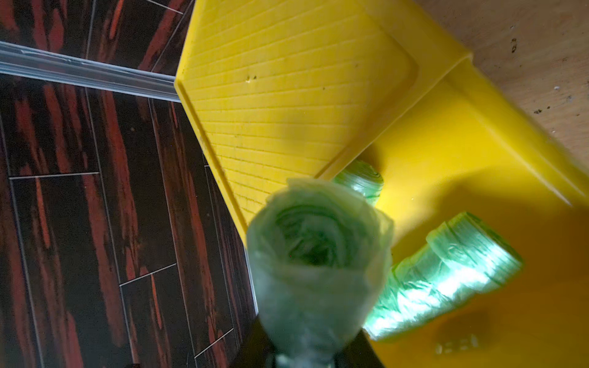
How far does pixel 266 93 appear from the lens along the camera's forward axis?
14.9 centimetres

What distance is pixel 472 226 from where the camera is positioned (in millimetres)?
114

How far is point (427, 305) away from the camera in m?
0.129

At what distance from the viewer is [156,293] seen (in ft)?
1.573

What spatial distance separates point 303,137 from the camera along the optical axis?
13.2cm

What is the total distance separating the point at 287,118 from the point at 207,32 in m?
0.127

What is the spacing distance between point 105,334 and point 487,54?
75.2 centimetres

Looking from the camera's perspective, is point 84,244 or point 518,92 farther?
point 84,244

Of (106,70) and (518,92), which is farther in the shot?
(106,70)

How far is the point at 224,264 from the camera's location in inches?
23.77

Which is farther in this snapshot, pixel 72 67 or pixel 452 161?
pixel 72 67

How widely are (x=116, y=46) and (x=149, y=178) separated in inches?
9.93

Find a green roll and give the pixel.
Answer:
[319, 254]

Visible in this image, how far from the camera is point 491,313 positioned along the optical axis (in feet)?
0.425

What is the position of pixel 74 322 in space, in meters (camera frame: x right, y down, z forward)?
(-0.418, 0.244, 0.385)

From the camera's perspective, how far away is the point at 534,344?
0.338 ft

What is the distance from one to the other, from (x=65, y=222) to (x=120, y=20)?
35.2 centimetres

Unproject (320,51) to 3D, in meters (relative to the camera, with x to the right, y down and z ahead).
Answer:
(0.013, -0.070, 0.117)
